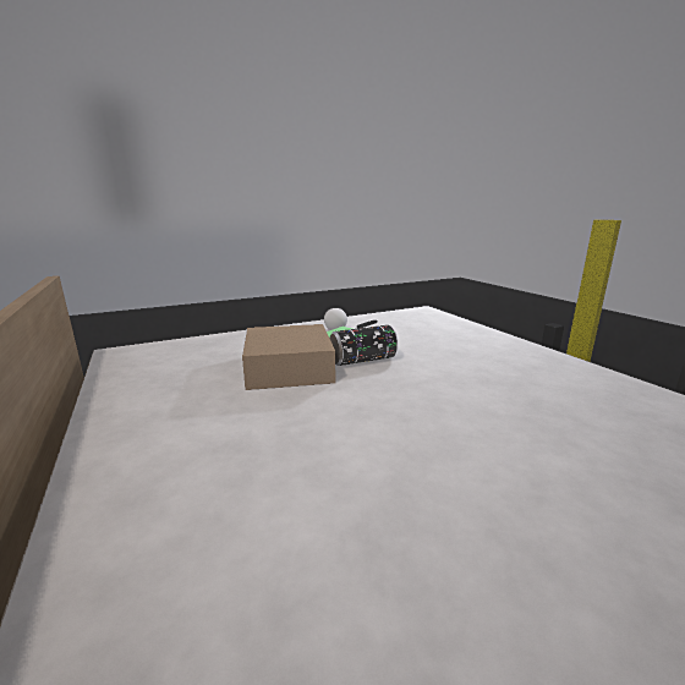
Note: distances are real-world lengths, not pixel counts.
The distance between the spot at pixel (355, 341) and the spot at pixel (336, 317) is 0.208 m.
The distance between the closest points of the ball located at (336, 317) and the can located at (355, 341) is 0.139 m.
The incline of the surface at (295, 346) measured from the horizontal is 1°.
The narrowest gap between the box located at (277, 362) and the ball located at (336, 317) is 0.117 m.
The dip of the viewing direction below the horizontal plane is 19°.
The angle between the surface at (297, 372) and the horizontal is 90°.
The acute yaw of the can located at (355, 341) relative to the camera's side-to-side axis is 22°.
